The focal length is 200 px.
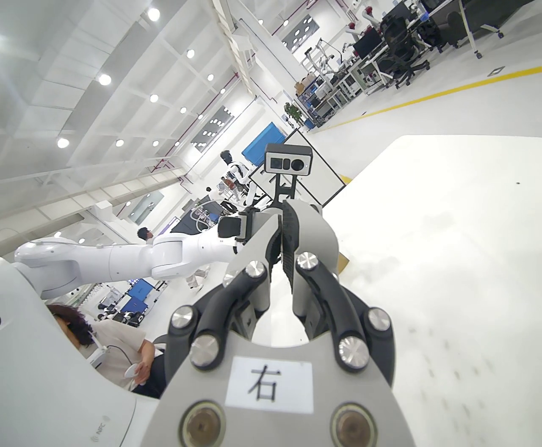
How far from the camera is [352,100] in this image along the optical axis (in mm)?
5751

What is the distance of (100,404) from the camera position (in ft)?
0.951

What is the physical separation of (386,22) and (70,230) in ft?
24.878

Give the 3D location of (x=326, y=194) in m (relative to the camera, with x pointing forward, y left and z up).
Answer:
(2.376, -0.614, 0.209)

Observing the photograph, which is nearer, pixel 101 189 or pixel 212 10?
pixel 212 10

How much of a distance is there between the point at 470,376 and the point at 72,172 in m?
5.790

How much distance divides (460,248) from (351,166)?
2.716 metres

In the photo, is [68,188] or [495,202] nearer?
[495,202]

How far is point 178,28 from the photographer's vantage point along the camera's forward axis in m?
3.502

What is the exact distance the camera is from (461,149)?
1.248ft

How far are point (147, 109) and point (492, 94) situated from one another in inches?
227.75

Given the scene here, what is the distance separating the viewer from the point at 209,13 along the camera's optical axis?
376.0 centimetres

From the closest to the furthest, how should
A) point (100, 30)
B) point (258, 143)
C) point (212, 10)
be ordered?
1. point (258, 143)
2. point (100, 30)
3. point (212, 10)

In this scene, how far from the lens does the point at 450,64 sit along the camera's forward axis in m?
2.551

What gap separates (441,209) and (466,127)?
71.54 inches

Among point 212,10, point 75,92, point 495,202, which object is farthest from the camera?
point 212,10

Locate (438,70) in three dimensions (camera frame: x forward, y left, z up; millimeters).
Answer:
(2741, -2360, 2051)

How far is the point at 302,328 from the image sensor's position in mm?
398

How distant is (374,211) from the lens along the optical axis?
1.534 feet

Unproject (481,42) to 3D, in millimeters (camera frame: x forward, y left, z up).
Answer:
(2193, -2564, 2105)

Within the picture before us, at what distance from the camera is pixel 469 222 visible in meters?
0.276

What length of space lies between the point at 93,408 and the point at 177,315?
0.440 m

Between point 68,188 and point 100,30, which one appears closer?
point 100,30
